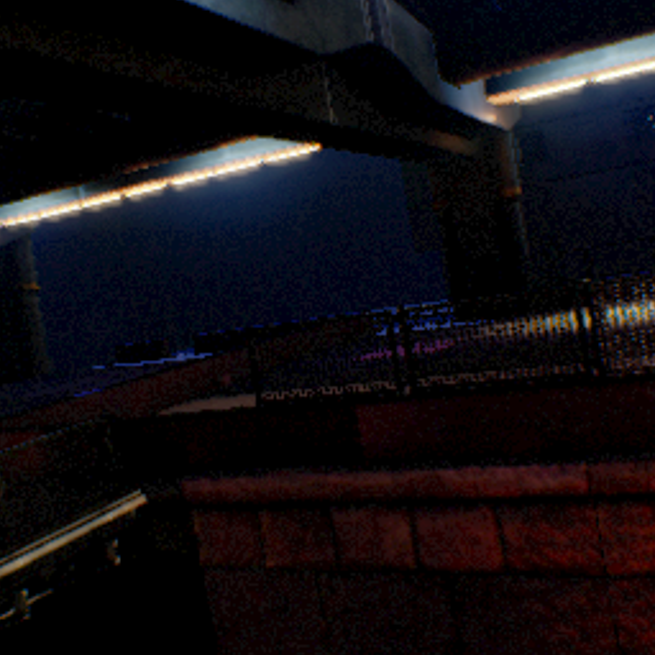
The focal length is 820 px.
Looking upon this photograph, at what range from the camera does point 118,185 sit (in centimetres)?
3354

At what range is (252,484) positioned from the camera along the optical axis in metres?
12.3

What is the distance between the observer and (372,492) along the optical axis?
11536 mm

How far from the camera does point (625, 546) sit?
34.3 feet

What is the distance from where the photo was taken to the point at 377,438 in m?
11.8

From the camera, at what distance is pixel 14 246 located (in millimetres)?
42657

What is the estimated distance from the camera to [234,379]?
82.2ft

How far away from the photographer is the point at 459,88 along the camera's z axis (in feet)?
79.3

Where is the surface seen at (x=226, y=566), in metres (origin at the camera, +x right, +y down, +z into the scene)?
(-1.63, 3.67, 12.93)

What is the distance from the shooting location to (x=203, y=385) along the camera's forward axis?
23.5 meters
